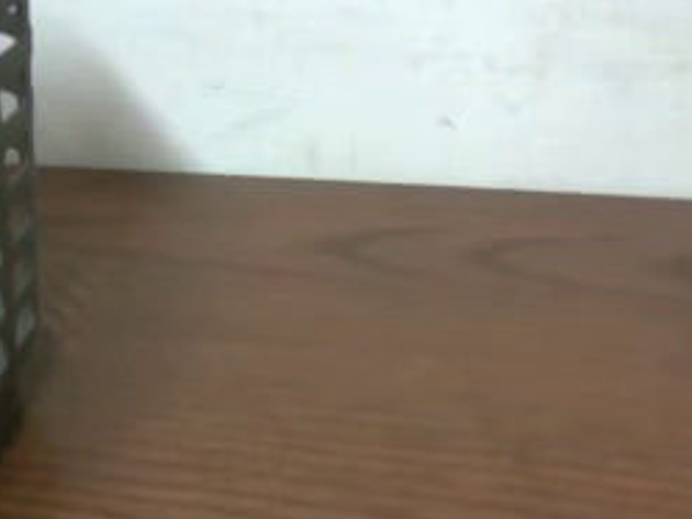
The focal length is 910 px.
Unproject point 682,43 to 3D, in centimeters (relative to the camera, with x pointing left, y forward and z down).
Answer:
(-20.5, 56.7, -13.2)

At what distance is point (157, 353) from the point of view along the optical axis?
42.7cm

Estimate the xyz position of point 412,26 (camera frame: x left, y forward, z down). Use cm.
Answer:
(-4.1, 57.2, -14.4)

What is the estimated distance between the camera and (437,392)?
408 millimetres

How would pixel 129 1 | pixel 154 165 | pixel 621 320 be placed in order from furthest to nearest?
pixel 154 165, pixel 129 1, pixel 621 320

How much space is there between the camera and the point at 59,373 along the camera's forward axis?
16.14 inches

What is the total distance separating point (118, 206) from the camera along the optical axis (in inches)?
22.48

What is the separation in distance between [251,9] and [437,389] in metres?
0.289

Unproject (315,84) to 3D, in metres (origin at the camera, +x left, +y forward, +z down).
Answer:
(0.020, 0.592, -0.112)

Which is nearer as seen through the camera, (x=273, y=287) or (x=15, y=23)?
(x=15, y=23)

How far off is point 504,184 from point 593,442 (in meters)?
0.265

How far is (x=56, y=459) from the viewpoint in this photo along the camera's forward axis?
357 mm

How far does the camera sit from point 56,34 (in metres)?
0.587

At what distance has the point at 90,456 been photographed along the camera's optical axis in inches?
14.16

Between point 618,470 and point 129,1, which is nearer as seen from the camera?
point 618,470

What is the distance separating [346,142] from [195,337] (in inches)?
8.52

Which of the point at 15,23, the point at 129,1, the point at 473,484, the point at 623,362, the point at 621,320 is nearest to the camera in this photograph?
the point at 15,23

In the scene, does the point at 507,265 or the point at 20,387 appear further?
the point at 507,265

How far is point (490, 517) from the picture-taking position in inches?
13.31

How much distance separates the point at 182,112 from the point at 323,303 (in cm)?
20.4

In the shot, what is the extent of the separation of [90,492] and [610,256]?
32.7cm

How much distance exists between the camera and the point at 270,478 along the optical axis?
0.352 metres

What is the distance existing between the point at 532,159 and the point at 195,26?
0.768ft
